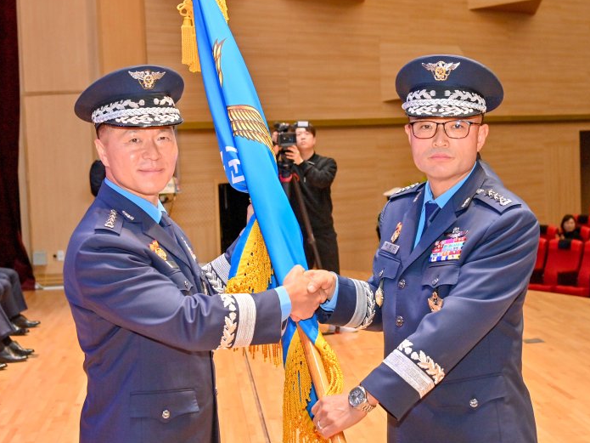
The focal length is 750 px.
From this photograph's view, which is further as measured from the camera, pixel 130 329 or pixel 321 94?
pixel 321 94

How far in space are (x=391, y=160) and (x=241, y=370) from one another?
5.65 m

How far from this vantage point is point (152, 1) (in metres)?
8.87

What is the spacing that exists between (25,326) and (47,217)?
2.57 m

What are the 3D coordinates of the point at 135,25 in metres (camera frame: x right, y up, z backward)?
(-1.90, 2.33, -8.93)

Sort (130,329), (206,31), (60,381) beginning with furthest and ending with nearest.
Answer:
(60,381)
(206,31)
(130,329)

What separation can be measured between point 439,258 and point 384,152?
8.32m

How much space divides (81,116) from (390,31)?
28.5ft

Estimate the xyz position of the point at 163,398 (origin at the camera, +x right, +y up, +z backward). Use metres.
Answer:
(-0.33, -0.44, -1.85)

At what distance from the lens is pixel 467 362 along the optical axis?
195 cm

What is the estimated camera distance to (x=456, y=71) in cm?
200

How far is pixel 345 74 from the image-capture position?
997cm

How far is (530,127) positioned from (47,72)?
6953 millimetres

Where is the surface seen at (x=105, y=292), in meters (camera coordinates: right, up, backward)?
(-0.45, -0.17, -1.79)

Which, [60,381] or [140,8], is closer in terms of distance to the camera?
[60,381]

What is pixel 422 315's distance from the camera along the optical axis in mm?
2045

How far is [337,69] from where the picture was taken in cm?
992

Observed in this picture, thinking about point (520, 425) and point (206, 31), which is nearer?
point (520, 425)

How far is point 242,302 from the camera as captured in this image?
6.27ft

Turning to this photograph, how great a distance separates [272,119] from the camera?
9.62 metres

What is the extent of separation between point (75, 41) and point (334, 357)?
759 cm

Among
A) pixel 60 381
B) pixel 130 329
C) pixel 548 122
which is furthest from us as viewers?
pixel 548 122

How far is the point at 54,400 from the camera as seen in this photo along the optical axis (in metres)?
4.70
